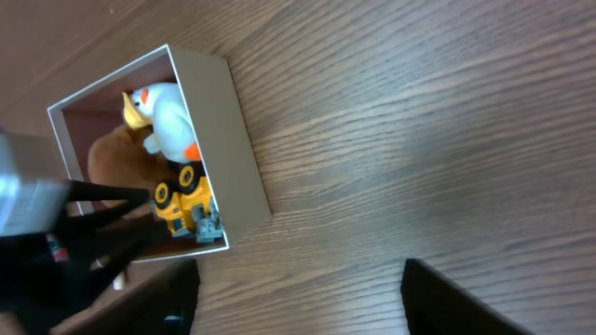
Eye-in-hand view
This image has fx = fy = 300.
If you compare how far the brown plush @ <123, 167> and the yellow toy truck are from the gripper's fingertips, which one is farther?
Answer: the brown plush
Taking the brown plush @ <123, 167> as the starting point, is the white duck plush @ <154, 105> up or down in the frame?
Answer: up
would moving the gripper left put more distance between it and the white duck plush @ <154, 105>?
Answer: nope
